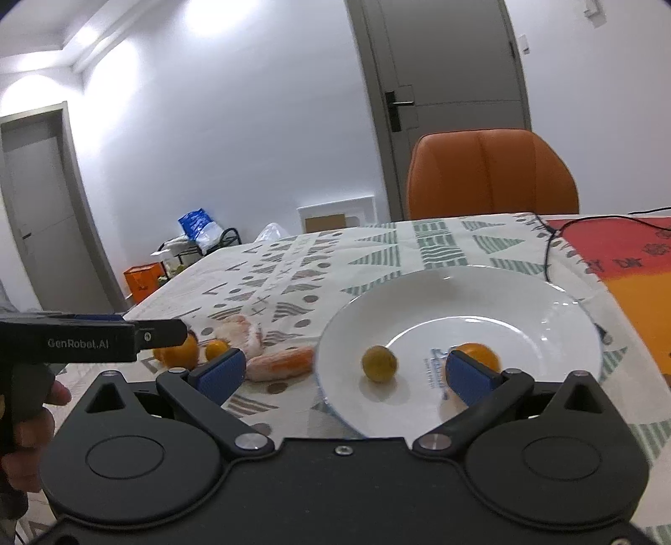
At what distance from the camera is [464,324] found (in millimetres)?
258

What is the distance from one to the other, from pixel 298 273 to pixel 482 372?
0.36 metres

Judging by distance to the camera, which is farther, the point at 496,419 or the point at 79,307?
the point at 79,307

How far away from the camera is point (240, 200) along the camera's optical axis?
1.91 metres

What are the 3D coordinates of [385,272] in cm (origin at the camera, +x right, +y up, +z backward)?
(5.2, 0.5, -39.3)

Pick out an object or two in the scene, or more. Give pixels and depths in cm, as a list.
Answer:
- plate (558,302): 20.8 cm
- yellow-green fruit (378,363): 21.4 cm

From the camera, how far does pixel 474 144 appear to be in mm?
736

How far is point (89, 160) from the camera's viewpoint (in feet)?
6.26

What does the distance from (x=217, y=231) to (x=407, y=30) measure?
1692 mm

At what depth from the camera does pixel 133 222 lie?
2.16 metres

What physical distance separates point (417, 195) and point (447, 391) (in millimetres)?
585

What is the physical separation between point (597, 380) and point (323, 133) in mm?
1760

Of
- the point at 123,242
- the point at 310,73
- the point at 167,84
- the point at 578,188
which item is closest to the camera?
the point at 578,188

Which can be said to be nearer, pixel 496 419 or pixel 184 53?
pixel 496 419

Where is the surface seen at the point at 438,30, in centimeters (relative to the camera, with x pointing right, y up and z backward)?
(51.1, 132.8, -124.1)

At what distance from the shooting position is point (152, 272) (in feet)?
7.03

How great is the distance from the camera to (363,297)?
10.93 inches

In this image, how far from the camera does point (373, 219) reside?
5.828 ft
